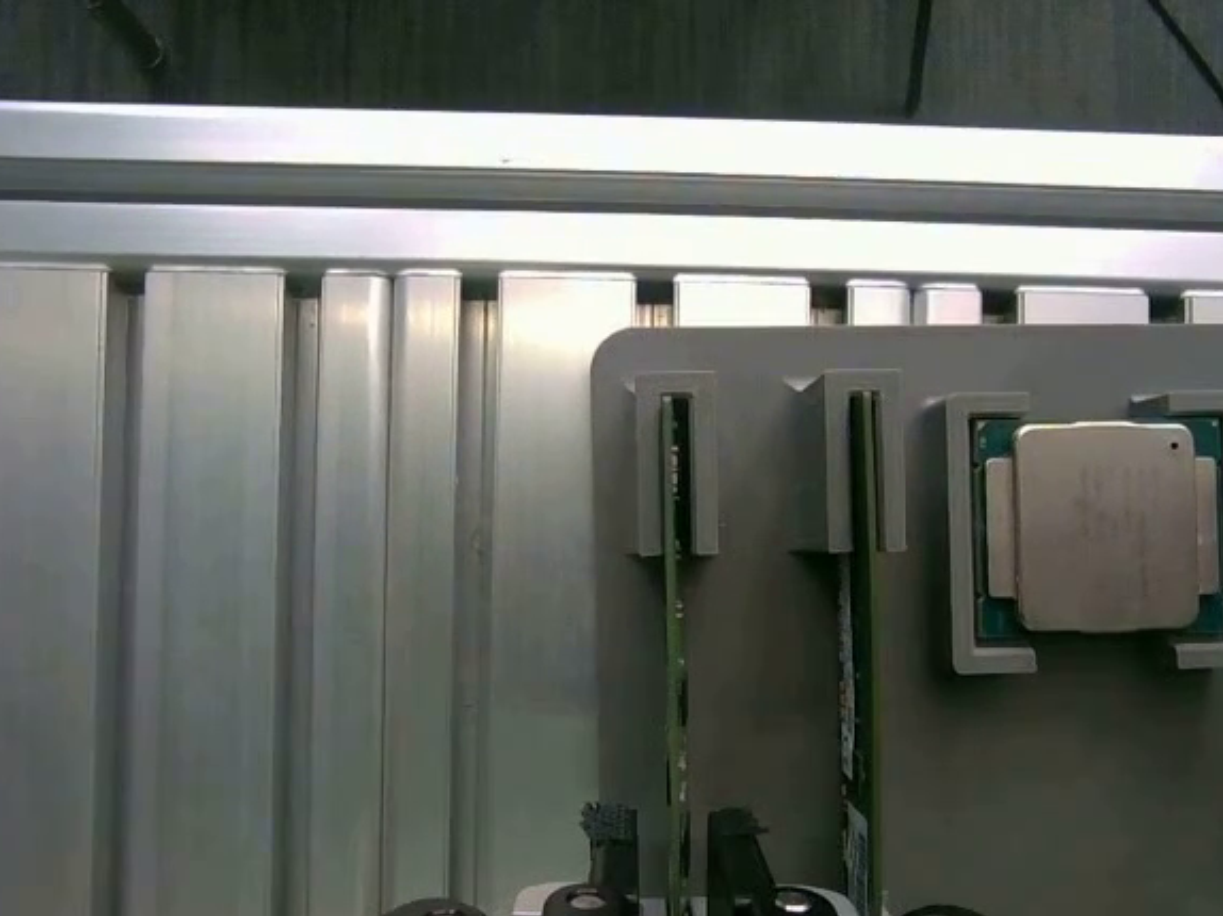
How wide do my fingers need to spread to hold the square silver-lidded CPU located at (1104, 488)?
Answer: Around 0.038 meters.
